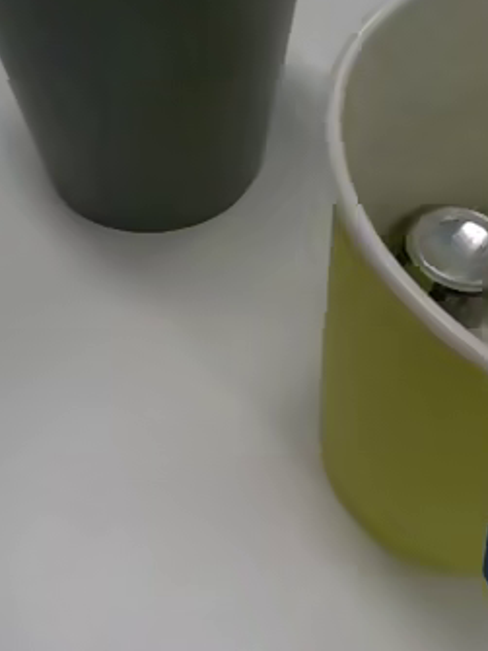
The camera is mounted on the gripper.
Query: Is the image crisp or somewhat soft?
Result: Somewhat soft and blurry
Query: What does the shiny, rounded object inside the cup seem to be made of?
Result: Metal, by its look
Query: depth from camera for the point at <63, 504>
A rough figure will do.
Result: 0.40 metres
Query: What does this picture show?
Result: A yellow-green cup with a white rim and a shiny silvery object inside stands on a pale surface near a dark gray tapered container.
